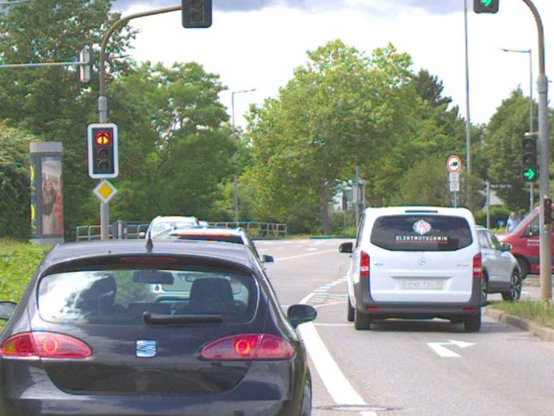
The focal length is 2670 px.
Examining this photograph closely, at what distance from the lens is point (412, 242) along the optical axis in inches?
1530

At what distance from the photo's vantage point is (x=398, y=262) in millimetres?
38882

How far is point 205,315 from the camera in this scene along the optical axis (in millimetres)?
13825

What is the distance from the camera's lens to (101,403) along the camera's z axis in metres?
13.1

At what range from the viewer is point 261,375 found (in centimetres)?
1322

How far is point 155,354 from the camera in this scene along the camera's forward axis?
13144 mm

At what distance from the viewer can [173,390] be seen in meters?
13.2

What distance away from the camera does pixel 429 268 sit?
38851 mm

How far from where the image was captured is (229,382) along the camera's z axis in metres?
13.2
